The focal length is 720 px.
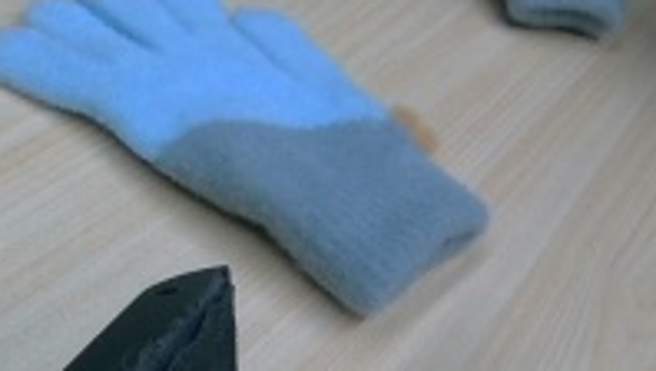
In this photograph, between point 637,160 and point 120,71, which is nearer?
point 120,71

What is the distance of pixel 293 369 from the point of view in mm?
160

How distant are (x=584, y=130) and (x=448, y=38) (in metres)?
0.063

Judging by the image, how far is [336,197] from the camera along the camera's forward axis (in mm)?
178

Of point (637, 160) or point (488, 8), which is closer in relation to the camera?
point (637, 160)

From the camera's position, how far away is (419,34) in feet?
0.901

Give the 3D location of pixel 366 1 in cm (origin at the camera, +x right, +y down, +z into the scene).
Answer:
(1.5, -6.9, 28.0)

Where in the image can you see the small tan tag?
(419, 127)

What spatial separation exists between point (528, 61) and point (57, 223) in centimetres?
19.1

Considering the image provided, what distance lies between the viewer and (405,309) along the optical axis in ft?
0.592

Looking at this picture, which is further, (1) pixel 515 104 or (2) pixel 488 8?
(2) pixel 488 8

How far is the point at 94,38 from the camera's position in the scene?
0.688ft

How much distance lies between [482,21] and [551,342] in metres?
0.156

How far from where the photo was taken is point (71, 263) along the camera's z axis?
165 mm

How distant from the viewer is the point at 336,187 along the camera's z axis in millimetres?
181

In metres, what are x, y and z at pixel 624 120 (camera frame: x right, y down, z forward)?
(0.117, -0.026, 0.277)

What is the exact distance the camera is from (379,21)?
27.3 cm

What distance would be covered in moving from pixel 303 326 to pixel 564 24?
0.203 meters
